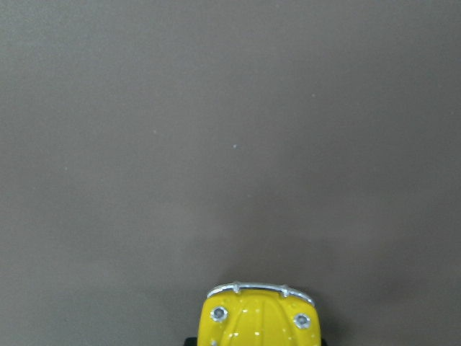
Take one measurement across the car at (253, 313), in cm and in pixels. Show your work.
Real span ≈ 4.5 cm
Edges: (201, 313), (317, 313)
Span in pixels = 317 - 201 = 116 px
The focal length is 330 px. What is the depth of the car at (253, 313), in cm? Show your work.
Depth = focal length · real span / span in pixels = 330 · 4.5 / 116 = 12.8 cm
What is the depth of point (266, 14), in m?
0.138
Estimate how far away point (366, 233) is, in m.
0.148
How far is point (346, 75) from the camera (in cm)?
13.9
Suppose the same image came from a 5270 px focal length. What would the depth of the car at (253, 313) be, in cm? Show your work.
Depth = focal length · real span / span in pixels = 5270 · 4.5 / 116 = 204.4 cm
